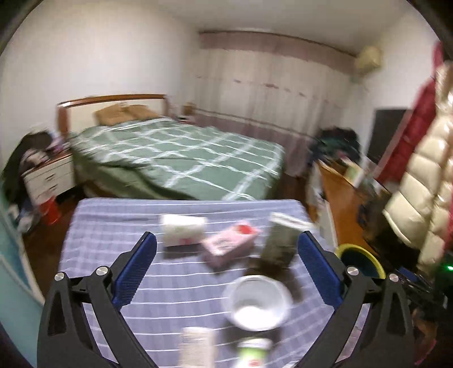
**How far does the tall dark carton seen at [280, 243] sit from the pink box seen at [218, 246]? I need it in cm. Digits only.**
11.5

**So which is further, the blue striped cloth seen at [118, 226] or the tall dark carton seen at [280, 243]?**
blue striped cloth

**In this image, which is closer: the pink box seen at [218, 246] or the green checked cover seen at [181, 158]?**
pink box

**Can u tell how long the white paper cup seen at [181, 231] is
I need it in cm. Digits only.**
8.6

